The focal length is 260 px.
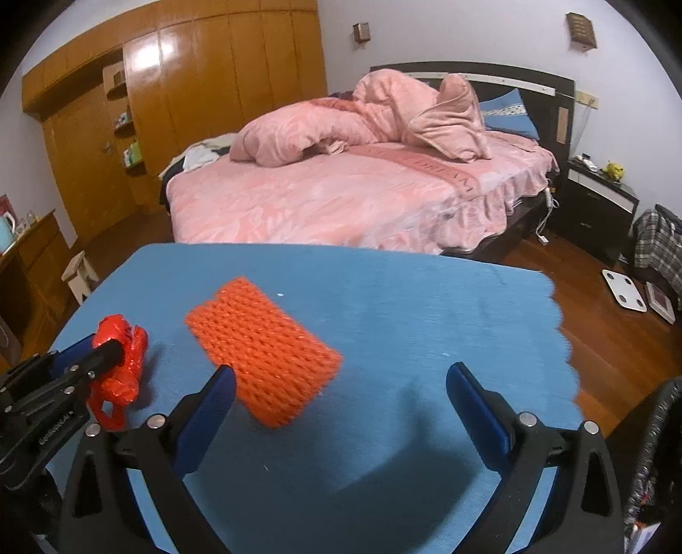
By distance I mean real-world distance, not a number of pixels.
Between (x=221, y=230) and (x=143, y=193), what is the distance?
279.4cm

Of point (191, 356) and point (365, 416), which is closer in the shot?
point (365, 416)

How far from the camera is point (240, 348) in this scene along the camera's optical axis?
173 mm

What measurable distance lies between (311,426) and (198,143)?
1704 mm

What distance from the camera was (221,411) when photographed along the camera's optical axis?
0.089 meters

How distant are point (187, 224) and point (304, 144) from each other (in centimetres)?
44.4

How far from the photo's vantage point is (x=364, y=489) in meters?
0.107

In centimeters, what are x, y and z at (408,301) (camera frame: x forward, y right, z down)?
(20.6, 5.4, 0.8)

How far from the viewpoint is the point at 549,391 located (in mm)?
131

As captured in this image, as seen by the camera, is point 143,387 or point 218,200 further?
point 218,200

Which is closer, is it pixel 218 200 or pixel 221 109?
pixel 218 200

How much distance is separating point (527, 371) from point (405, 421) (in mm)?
97

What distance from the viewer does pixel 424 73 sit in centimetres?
157.0

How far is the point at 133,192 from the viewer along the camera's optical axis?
2.108 m

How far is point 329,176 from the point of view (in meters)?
0.628

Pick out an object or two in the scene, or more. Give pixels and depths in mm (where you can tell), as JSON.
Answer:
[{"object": "wooden wardrobe", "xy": [192, 85]}, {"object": "black nightstand", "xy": [600, 200]}, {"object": "small white stool", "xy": [78, 275]}, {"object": "red bag", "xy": [126, 363], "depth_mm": 132}, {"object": "table", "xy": [426, 307], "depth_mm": 200}, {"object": "white scale", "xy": [626, 291]}]

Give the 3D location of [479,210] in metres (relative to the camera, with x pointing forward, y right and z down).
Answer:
(0.671, 0.408, -0.239)

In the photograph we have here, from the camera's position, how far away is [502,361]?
15.5 centimetres
